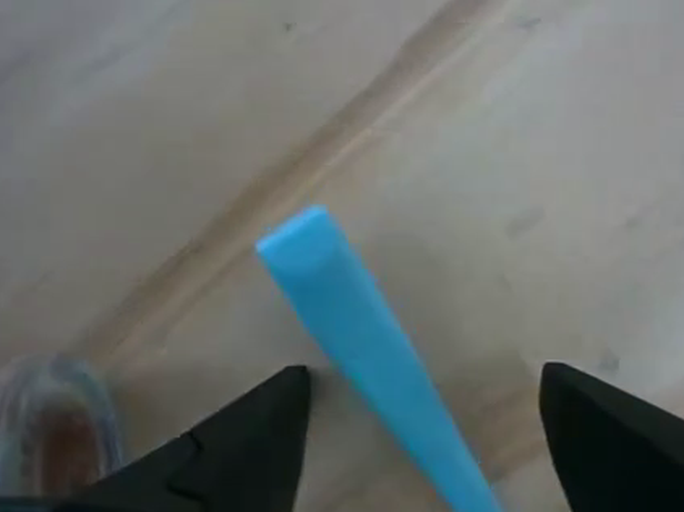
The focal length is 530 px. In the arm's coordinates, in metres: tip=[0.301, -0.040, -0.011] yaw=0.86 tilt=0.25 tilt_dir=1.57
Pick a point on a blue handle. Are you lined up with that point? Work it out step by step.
Blue handle: at (367, 362)
Where the gripper would land: (427, 384)
Offset right in the image ≈ -0.014 m
Offset up in the image ≈ 0.008 m
Image right, in the arm's axes = (cos(yaw), sin(yaw)) = (cos(0.86), sin(0.86)) = (0.652, 0.758)
Image up, in the arm's axes = (-sin(yaw), cos(yaw)) = (-0.758, 0.652)
Move = offset right * image right + offset up * image up = -0.014 * (0.652, 0.758) + 0.008 * (-0.758, 0.652) = (-0.015, -0.005) m
New position = tip + move = (0.301, -0.040) + (-0.015, -0.005) = (0.286, -0.045) m
Distance to move = sqrt((-0.015)^2 + (-0.005)^2) = 0.016 m
Lined up (within 0.02 m)? 0.016 < 0.02, so yes
